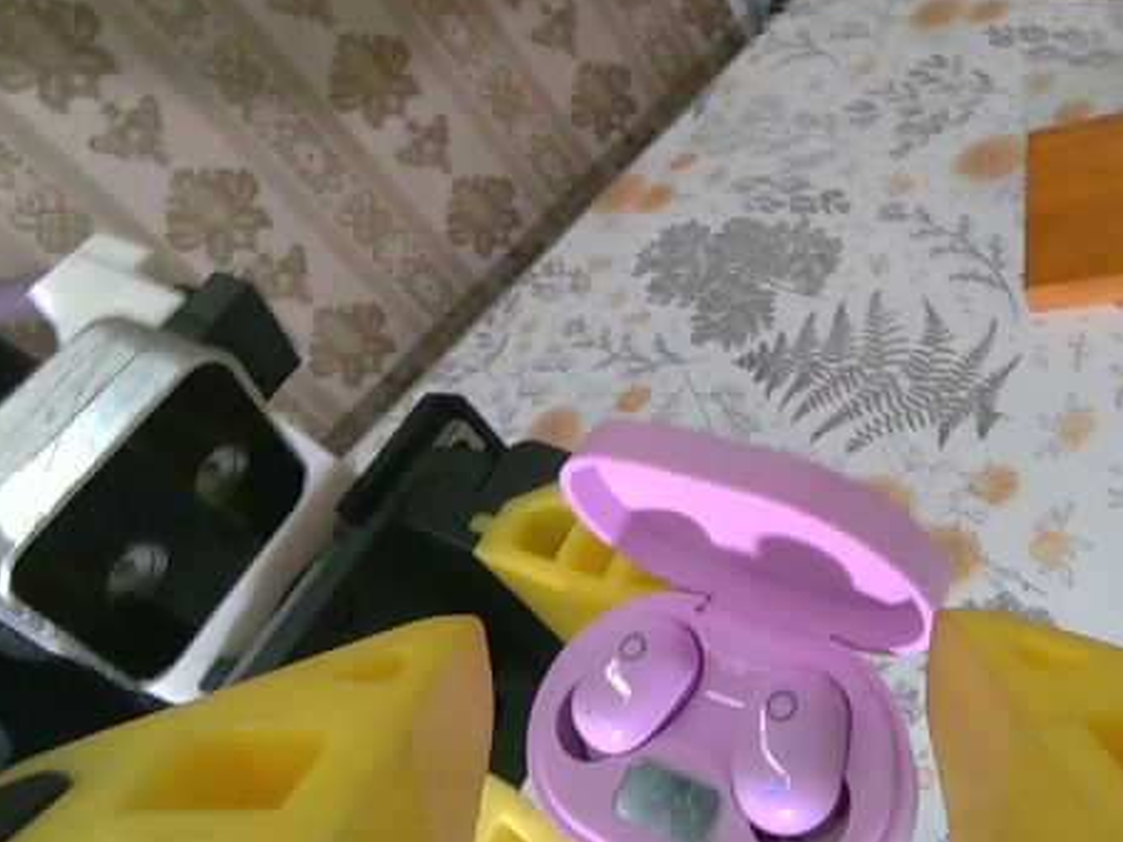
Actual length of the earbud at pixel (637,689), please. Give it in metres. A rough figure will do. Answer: 0.02 metres end to end.
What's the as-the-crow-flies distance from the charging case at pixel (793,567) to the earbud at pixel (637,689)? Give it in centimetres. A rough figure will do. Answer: The distance is about 3 centimetres.
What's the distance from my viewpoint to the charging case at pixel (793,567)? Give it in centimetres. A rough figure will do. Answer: The depth is 15 centimetres.
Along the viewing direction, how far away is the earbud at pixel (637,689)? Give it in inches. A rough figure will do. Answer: Estimated at 5 inches.
